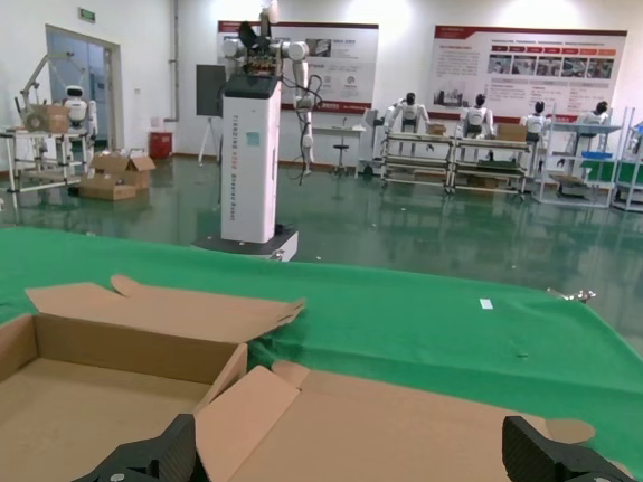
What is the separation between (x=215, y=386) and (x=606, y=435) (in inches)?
14.87

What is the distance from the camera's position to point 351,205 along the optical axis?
4835mm

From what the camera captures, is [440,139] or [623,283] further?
[440,139]

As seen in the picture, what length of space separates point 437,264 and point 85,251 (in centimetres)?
279.0

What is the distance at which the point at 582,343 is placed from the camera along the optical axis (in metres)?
0.60

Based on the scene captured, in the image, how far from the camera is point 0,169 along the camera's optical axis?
15.010ft

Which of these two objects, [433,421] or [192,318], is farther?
[192,318]

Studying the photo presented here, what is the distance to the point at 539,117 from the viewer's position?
555.0 cm

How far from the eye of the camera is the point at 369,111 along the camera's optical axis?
6.15 m

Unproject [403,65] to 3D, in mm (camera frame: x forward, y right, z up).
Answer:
(6122, 1137, 2447)

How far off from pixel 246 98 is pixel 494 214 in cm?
340.3

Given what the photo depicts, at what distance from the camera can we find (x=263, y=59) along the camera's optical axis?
2.55 metres

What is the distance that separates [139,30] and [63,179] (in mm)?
2627

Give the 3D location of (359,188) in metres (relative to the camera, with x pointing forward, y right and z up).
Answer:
(5.652, 0.486, 0.673)

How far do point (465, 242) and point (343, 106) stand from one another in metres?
3.31

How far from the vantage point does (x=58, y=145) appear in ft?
15.93

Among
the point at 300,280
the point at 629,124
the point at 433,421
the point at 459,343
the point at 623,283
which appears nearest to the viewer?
the point at 433,421

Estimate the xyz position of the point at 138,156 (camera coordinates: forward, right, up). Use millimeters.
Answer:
(5028, -2122, 982)

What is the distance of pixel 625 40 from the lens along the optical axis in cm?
558.5

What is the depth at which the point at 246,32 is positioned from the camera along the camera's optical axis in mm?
2527

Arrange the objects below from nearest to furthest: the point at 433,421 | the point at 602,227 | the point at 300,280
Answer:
the point at 433,421 < the point at 300,280 < the point at 602,227

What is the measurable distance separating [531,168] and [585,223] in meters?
1.18
